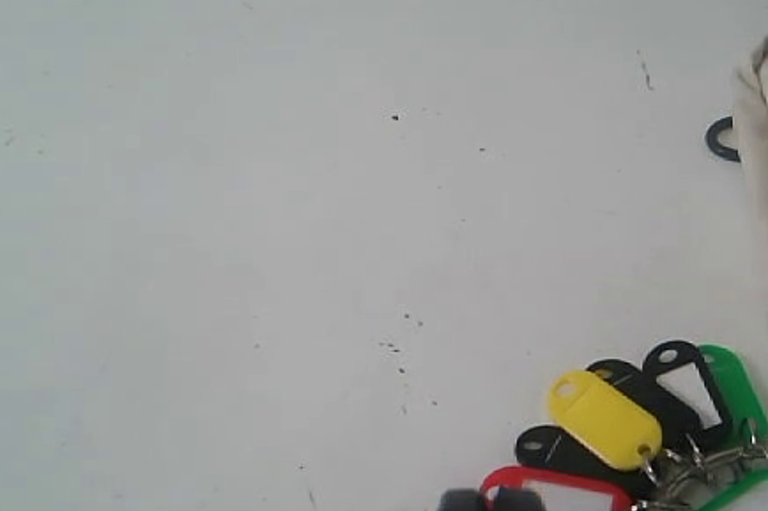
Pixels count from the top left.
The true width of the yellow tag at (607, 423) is 2.0 cm.
